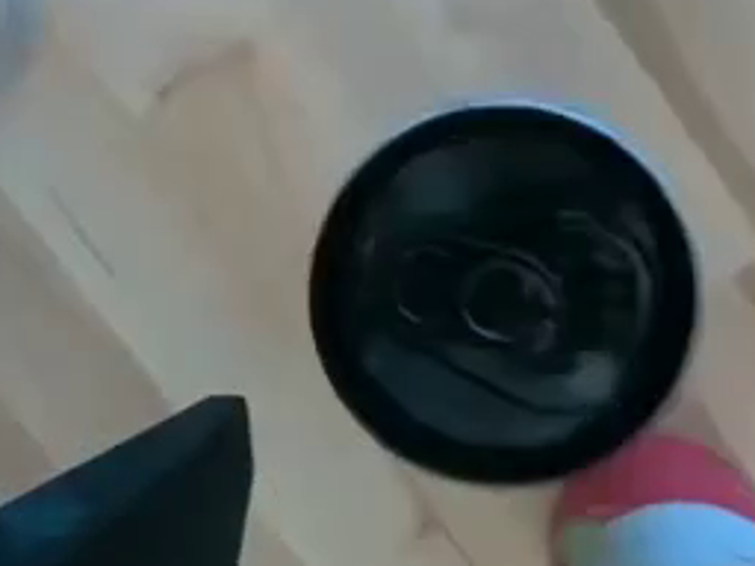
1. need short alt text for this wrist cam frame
Top-down view of a black-lidded can on wood
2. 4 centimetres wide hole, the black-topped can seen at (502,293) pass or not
no
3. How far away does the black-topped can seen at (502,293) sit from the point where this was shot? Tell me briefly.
13.5 centimetres or so.
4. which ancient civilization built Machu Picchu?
The Inca built Machu Picchu in the 15th century.
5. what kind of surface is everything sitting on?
Light wood with visible grain
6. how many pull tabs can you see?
Just one
